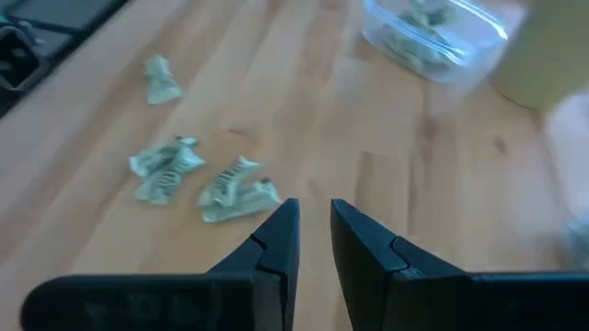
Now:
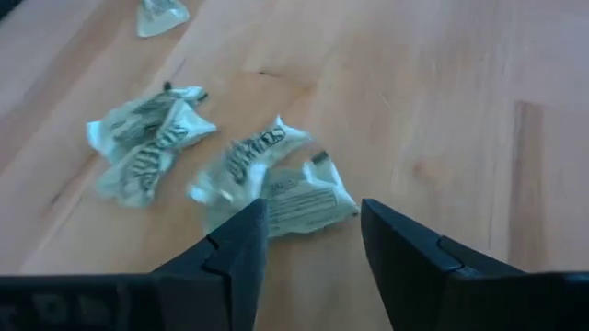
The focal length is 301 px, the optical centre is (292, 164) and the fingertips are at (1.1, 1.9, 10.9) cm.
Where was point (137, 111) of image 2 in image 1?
[159, 151]
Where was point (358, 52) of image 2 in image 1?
[285, 120]
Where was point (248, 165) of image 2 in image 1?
[227, 183]
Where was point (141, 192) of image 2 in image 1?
[164, 196]
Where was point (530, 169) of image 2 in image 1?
[365, 186]
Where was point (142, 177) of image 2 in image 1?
[165, 188]
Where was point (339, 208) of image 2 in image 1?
[272, 202]
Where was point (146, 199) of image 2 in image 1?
[168, 199]
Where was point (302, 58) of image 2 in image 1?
[253, 122]
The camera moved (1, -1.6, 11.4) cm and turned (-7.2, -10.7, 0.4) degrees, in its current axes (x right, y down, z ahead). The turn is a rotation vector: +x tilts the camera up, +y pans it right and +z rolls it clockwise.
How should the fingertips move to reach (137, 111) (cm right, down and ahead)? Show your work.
In image 1: (159, 151)
Lens distortion: small
Without the rotation = (159, 151) rotated by (7.2, 10.7, -0.4) degrees = (220, 115)
Parallax in x = 220 - 137 = 83 px
Pixels from centre = 220 - 292 = -72 px
Depth = (focal length * move right - pixels from centre * move ahead) / parallax = (301 * 1 - (-72) * 11.4) / 83 = (301 - (-820.8)) / 83 = 1121.8 / 83 = 13.5 cm
Right of the camera = (x - centre x) * depth / focal length = (137 - 292) * 13.5 / 301 = -7.0 cm
Down from the camera = (y - centre y) * depth / focal length = (111 - 164) * 13.5 / 301 = -2.4 cm
From the fingertips = (right, down, depth) - fingertips = (-7.0, -2.4, 13.5) - (1.1, 1.9, 10.9) = (-8.1, -4.3, 2.6) cm
Between the fingers? no
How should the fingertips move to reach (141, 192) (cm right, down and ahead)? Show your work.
In image 1: (164, 196)
Lens distortion: small
Without the rotation = (164, 196) rotated by (7.2, 10.7, -0.4) degrees = (227, 158)
Parallax in x = 227 - 141 = 86 px
Pixels from centre = 227 - 292 = -65 px
Depth = (focal length * move right - pixels from centre * move ahead) / parallax = (301 * 1 - (-65) * 11.4) / 86 = (301 - (-741)) / 86 = 1042 / 86 = 12.1 cm
Right of the camera = (x - centre x) * depth / focal length = (141 - 292) * 12.1 / 301 = -6.1 cm
Down from the camera = (y - centre y) * depth / focal length = (192 - 164) * 12.1 / 301 = 1.1 cm
From the fingertips = (right, down, depth) - fingertips = (-6.1, 1.1, 12.1) - (1.1, 1.9, 10.9) = (-7.2, -0.8, 1.2) cm
Between the fingers? no
